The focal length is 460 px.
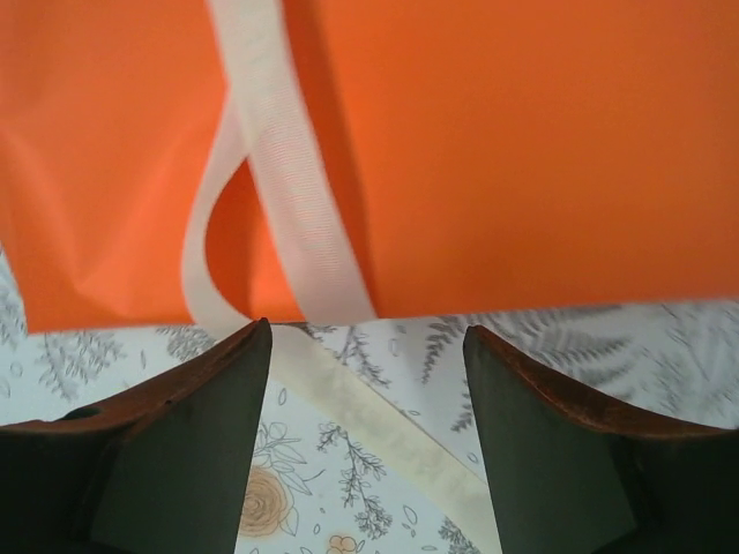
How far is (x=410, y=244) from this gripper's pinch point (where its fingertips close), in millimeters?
36

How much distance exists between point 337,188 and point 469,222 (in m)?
0.05

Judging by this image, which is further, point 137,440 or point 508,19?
point 508,19

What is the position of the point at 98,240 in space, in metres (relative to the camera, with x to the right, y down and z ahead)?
(-0.102, -0.013, 0.169)

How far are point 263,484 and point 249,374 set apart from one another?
13.1 cm

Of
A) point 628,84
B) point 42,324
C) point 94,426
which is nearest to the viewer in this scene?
point 94,426

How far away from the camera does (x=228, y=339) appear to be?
125mm

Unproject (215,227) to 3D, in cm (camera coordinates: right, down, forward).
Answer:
(-5.5, -1.7, 15.9)

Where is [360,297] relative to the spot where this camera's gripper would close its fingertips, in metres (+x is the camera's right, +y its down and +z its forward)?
(-0.002, -0.011, 0.014)

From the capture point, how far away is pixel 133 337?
21.7cm

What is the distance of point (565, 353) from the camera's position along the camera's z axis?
0.21 meters

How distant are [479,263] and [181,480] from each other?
0.12m

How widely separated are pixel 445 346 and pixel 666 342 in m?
0.10

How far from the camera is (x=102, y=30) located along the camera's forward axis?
0.512ft

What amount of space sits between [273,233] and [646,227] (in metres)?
0.13

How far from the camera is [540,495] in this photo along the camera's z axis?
0.270 feet

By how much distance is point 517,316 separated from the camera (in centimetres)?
21.0

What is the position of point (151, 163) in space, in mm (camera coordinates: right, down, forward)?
(-79, -40, 161)

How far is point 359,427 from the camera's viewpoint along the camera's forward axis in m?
0.22

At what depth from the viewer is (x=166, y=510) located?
0.07 metres

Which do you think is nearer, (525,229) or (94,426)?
(94,426)

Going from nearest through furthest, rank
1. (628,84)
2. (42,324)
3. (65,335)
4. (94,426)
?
(94,426) → (628,84) → (42,324) → (65,335)

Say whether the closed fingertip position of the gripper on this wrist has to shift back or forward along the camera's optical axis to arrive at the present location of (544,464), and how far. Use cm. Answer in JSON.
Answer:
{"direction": "back", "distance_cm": 6.8}

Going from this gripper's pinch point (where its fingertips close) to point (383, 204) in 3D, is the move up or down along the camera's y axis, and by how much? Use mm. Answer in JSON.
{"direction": "up", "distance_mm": 44}

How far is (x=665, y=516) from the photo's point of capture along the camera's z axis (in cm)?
5.3

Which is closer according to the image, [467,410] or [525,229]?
[525,229]

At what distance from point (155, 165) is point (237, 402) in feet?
0.32
